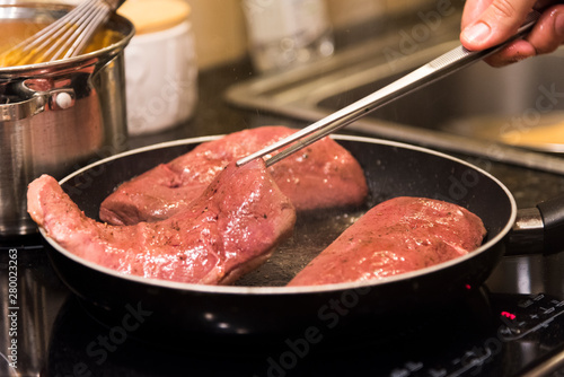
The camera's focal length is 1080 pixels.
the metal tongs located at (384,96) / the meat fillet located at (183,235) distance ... 15.6cm
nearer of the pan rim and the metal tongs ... The pan rim
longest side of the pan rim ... 24.9cm
